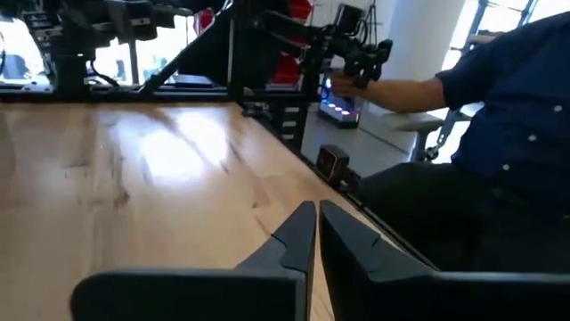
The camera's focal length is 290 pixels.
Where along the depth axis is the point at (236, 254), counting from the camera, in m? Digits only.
0.298

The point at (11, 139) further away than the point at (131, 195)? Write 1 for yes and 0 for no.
1

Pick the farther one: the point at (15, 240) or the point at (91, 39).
point at (91, 39)

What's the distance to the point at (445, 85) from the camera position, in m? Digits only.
0.655

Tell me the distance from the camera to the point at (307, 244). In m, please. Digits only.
0.071

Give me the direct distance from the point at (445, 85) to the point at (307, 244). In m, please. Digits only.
0.713

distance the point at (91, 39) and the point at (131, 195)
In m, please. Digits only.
0.298

